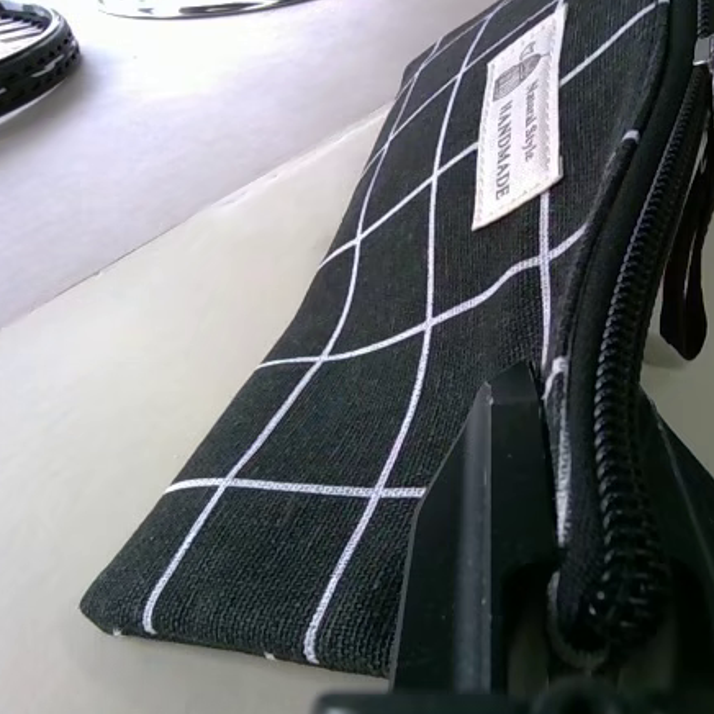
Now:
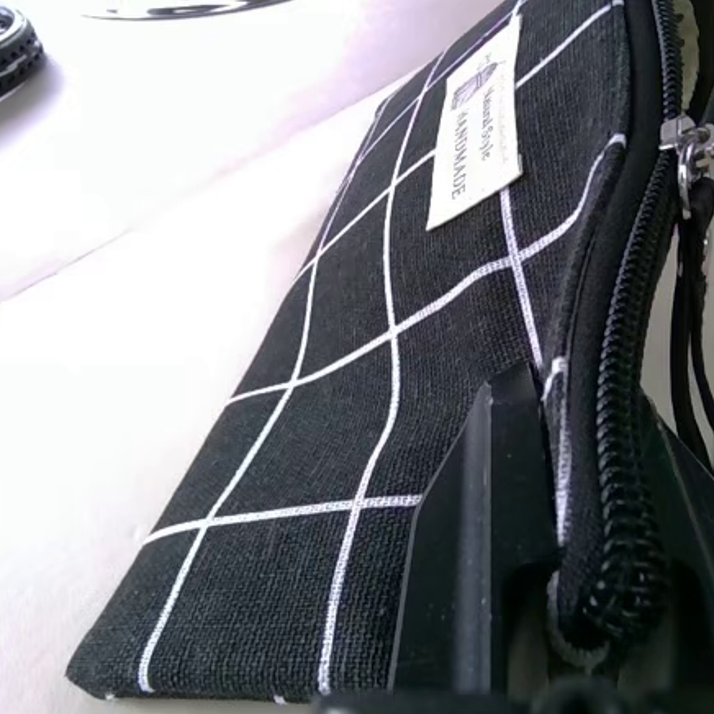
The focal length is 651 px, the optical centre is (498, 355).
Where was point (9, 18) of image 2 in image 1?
[45, 19]
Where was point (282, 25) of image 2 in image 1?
[316, 23]
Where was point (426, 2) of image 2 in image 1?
out of view
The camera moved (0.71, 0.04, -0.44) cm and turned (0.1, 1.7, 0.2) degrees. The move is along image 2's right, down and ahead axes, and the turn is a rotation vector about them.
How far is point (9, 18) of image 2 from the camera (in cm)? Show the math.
Same point in image 1: (45, 19)
Lens distortion: small
Without the rotation = (45, 19) rotated by (-0.1, -1.7, -0.2) degrees = (15, 15)
Disparity in x = 15 − 9 = 6 px, too small to triangulate
Depth by eye ≈ 31.4 cm
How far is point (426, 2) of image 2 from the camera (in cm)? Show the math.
Same point in image 1: out of view, so can't triangulate
Depth by eye ≈ 37.9 cm
